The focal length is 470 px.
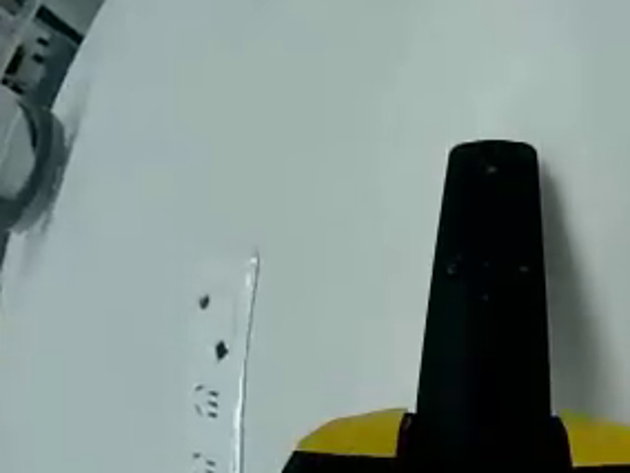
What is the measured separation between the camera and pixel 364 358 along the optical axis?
0.708ft

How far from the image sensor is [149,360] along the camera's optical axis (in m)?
0.321

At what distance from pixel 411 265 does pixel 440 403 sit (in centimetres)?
10.5

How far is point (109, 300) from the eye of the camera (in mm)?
377

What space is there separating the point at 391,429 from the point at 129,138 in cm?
41.9

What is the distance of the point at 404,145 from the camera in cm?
23.4

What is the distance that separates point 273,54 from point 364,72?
0.313 feet

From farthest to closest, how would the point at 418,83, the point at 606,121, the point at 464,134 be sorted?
the point at 418,83 → the point at 464,134 → the point at 606,121

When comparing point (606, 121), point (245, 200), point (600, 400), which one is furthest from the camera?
point (245, 200)

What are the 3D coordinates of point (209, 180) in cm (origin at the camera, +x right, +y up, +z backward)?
(-7.7, 3.6, -32.8)

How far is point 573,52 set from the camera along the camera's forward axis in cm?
19.0

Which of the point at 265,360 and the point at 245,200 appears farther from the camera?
the point at 245,200

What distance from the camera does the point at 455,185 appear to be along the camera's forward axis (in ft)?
0.522

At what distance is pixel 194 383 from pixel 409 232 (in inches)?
6.74

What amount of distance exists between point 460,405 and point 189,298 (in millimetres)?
230

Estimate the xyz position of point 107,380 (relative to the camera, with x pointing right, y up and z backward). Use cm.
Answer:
(-18.3, -11.9, -35.5)

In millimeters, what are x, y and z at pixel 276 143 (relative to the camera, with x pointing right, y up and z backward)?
(-26, 57, -295)

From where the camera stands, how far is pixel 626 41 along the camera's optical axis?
0.173m

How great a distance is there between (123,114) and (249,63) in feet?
0.672

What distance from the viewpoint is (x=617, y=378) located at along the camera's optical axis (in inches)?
5.72

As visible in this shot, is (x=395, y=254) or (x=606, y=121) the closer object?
(x=606, y=121)

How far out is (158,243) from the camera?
13.72 inches

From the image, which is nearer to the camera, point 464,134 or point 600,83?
point 600,83
